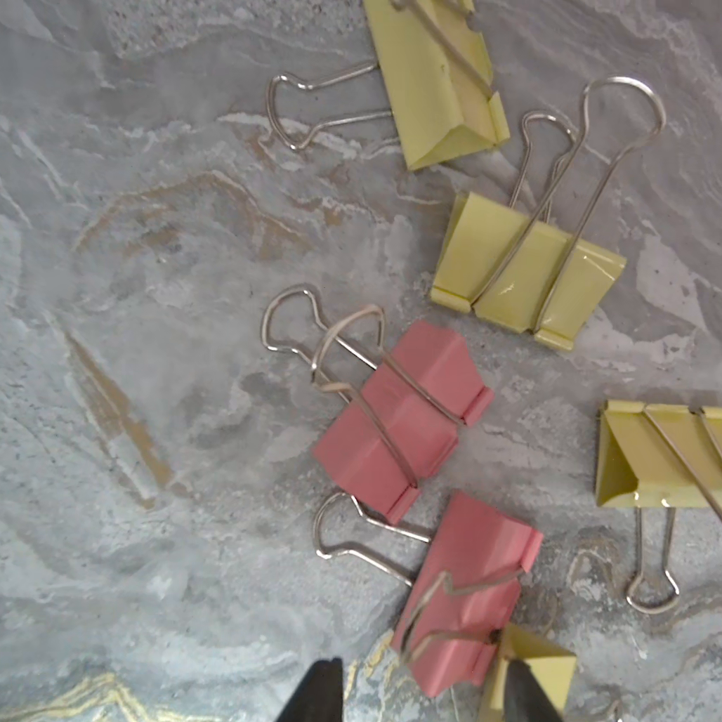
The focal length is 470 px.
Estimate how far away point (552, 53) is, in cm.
16.1
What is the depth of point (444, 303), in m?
0.148
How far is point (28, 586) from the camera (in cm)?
13.5
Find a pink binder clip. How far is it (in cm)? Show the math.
Pixel: (484, 548)
Endpoints: (313, 538), (508, 620)
Size in the image = sqrt((508 - 313)^2 + (620 - 538)^2) = 212 px
Actual size ≈ 6.6 cm
Distance = focal length * actual size / size in the image = 470 * 6.6 / 212 = 14.6 cm
